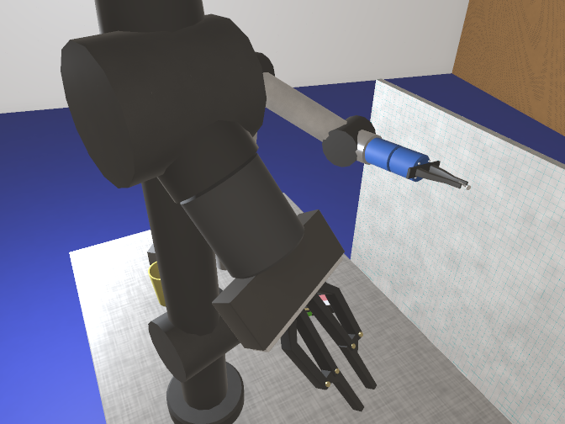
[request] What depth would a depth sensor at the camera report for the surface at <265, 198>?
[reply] The surface at <265, 198> is at a depth of 33.9 centimeters.
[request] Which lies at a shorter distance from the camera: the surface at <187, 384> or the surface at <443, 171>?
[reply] Depth-wise, of the surface at <187, 384> and the surface at <443, 171>, the nearer is the surface at <187, 384>.
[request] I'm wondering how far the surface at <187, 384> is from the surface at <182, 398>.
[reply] The surface at <182, 398> and the surface at <187, 384> sit about 7.2 centimeters from each other.
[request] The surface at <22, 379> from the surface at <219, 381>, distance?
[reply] The vector from the surface at <22, 379> to the surface at <219, 381> has a length of 130.6 centimeters.
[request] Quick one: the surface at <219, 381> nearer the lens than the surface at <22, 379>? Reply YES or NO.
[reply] YES
